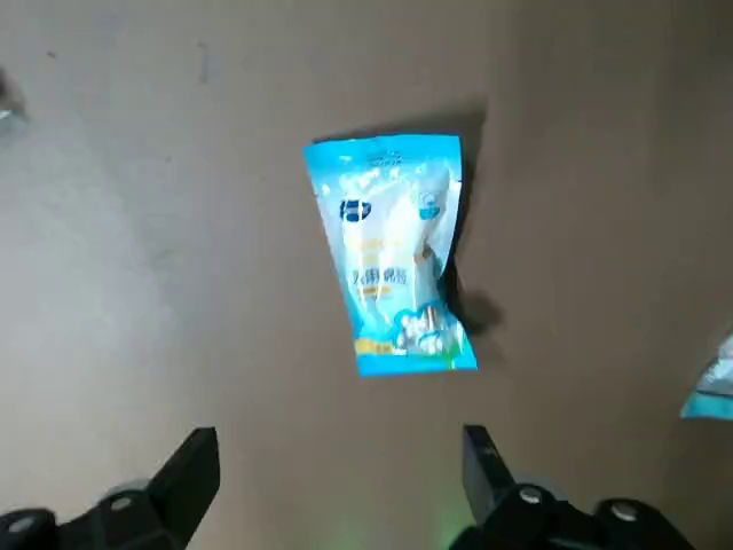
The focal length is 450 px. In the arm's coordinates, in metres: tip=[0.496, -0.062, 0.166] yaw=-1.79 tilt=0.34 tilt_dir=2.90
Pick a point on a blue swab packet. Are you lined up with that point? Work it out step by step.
Blue swab packet: at (395, 259)
Going straight down, the gripper lands at: (357, 256)
Gap right in the picture ≈ 0.025 m
Gap up in the picture ≈ 0.001 m
Picture right, in the arm's axes = (cos(yaw), sin(yaw)) = (cos(-1.79), sin(-1.79)) = (-0.217, -0.976)
Picture up, in the arm's axes = (-sin(yaw), cos(yaw)) = (0.976, -0.217)
Move = gap right * picture right + gap up * picture up = 0.025 * (-0.217, -0.976) + 0.001 * (0.976, -0.217) = (-0.004, -0.025) m
Target = tip + move = (0.496, -0.062) + (-0.004, -0.025) = (0.492, -0.087) m
Length of the move = sqrt((-0.004)^2 + (-0.025)^2) = 0.025 m
Lined up (within 0.02 m)? 0.025 >= 0.02, so no
